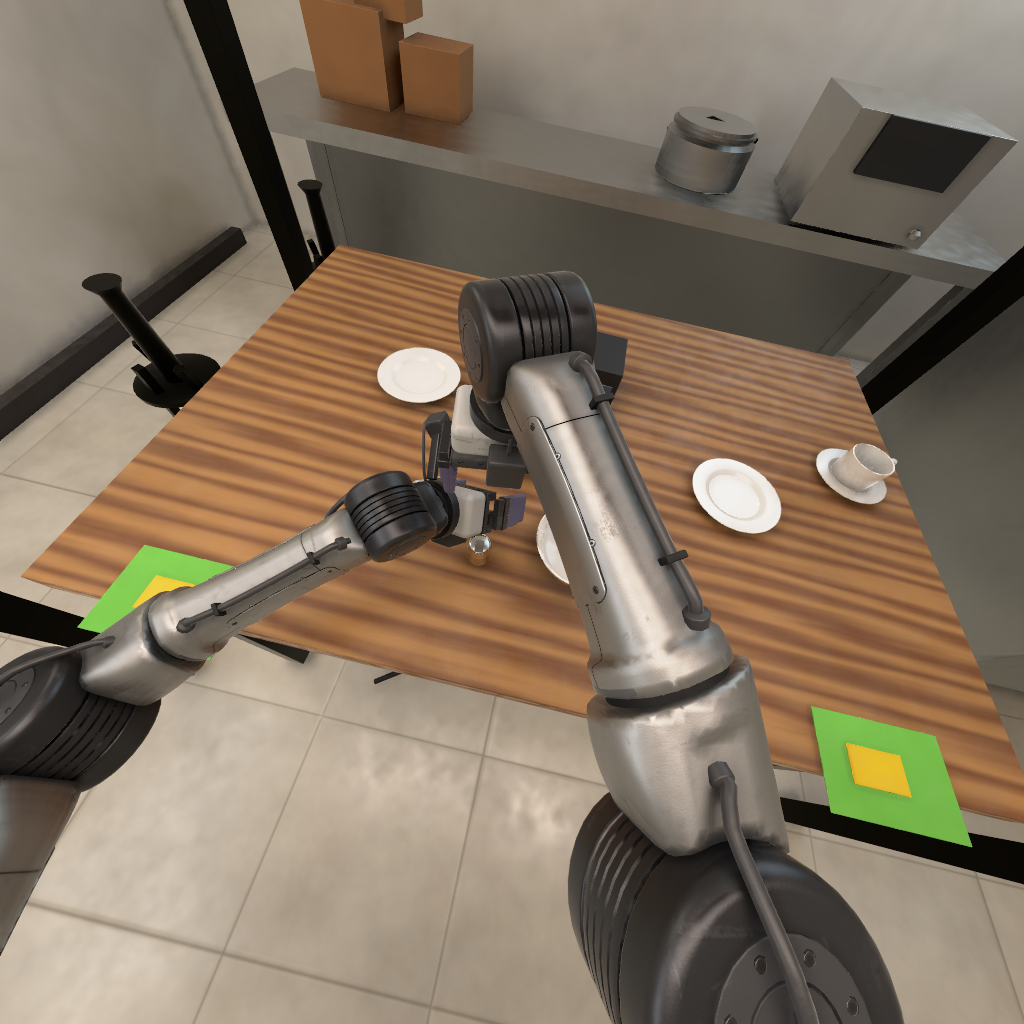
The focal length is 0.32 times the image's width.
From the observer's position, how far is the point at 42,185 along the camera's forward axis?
4.948 feet

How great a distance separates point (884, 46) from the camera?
1469mm

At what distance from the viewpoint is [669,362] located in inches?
38.38

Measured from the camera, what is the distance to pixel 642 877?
0.156m

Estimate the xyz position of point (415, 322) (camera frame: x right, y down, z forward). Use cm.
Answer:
(-24.2, -47.6, 94.6)

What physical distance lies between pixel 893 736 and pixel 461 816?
100.8 cm

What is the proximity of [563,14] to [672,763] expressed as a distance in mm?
2587

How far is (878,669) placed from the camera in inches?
24.19

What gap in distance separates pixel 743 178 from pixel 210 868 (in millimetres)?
2870

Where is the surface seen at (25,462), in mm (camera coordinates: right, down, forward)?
(-1883, -192, 1459)

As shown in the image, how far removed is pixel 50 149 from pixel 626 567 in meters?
2.747

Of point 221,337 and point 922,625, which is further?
point 221,337

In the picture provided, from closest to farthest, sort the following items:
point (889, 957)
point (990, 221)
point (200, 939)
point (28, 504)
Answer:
1. point (200, 939)
2. point (889, 957)
3. point (28, 504)
4. point (990, 221)

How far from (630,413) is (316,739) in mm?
1257

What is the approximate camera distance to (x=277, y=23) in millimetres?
1748

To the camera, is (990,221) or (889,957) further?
(990,221)

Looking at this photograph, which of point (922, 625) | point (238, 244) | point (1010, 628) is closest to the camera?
point (922, 625)

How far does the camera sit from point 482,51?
169.1 centimetres

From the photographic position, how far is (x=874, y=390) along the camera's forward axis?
45.94 inches

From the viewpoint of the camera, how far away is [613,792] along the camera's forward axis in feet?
0.609

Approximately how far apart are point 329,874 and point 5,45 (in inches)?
115.47

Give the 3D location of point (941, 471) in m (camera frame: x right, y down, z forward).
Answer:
(1.725, -0.163, 1.513)

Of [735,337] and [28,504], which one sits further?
[28,504]
